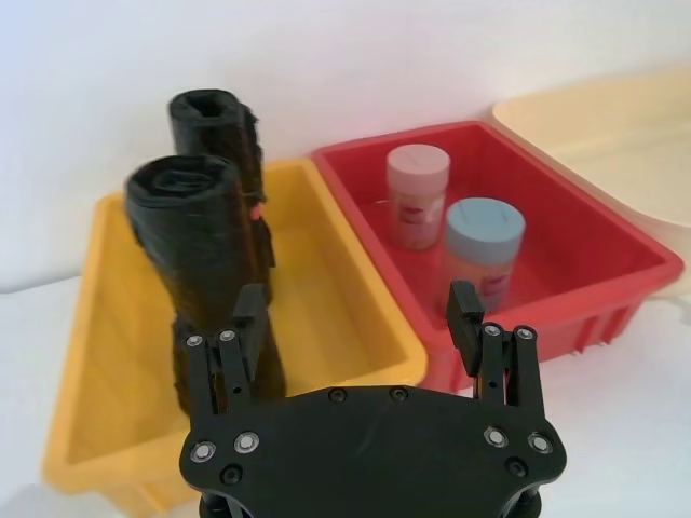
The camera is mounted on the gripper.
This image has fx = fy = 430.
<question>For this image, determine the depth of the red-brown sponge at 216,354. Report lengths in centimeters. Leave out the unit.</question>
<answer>No red-brown sponge in view.</answer>
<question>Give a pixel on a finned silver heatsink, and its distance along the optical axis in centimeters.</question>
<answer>No finned silver heatsink visible.</answer>
